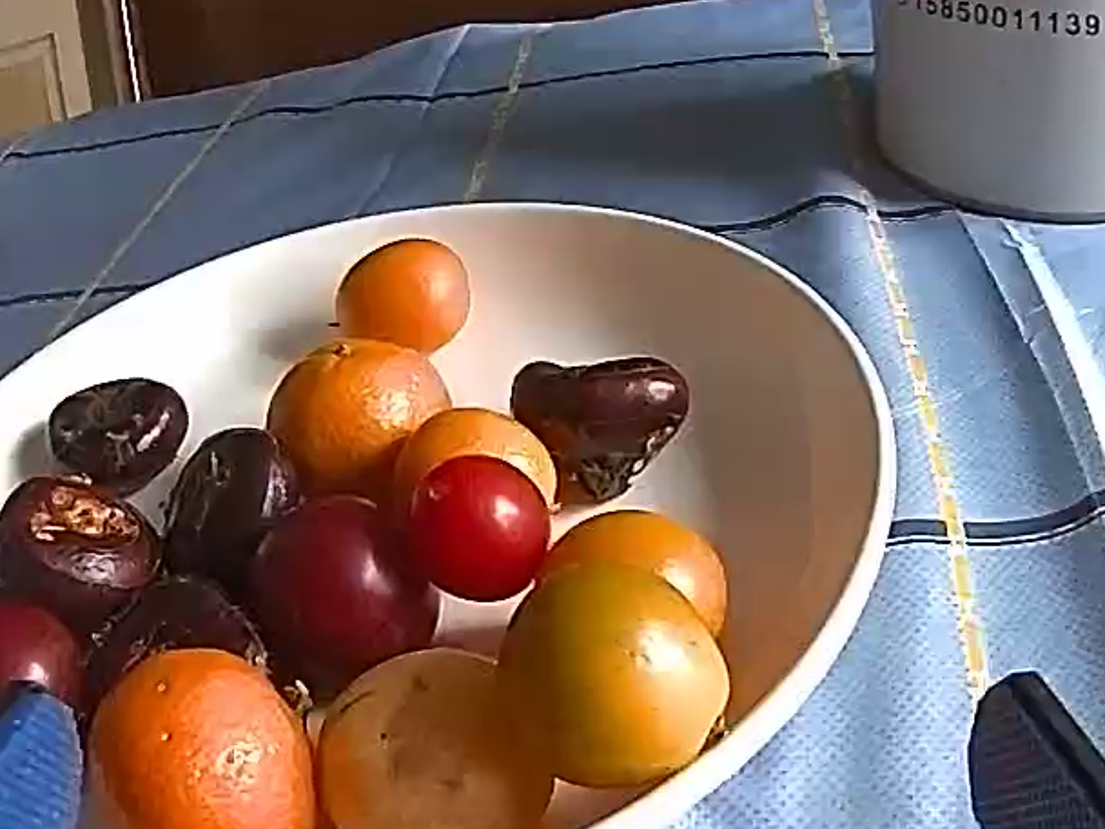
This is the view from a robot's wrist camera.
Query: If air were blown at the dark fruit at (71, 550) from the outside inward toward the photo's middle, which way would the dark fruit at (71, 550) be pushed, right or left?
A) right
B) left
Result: A
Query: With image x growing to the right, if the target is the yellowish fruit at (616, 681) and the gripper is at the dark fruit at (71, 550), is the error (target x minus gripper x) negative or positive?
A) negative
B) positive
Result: B
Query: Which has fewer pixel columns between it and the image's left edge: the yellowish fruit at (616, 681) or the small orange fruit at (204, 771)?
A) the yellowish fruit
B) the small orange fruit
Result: B
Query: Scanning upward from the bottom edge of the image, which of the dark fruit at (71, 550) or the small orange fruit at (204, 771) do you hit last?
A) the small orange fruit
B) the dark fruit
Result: B
